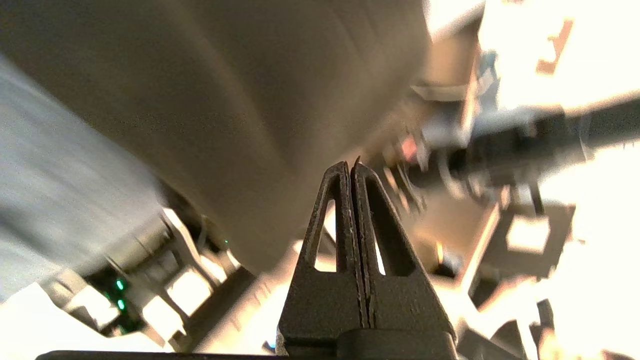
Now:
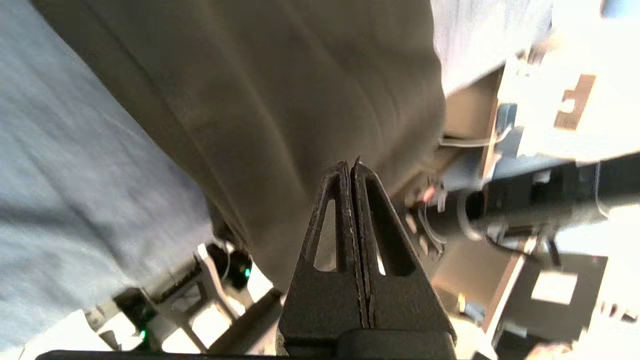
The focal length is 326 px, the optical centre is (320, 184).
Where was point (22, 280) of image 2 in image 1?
out of view
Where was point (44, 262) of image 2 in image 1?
out of view
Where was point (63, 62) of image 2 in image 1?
out of view
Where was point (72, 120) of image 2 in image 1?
out of view
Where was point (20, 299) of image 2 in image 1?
out of view
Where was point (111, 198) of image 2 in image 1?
[15, 175]
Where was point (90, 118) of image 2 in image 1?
out of view
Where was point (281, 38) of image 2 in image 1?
out of view
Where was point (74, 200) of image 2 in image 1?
out of view
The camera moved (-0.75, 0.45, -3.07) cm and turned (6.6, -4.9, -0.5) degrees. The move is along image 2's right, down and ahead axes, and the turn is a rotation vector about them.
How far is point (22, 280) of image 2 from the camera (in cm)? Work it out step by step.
Match in image 1: out of view, so can't triangulate
Estimated depth ≈ 19.1 cm
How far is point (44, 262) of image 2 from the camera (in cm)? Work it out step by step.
Match in image 1: out of view, so can't triangulate
Estimated depth ≈ 19.7 cm
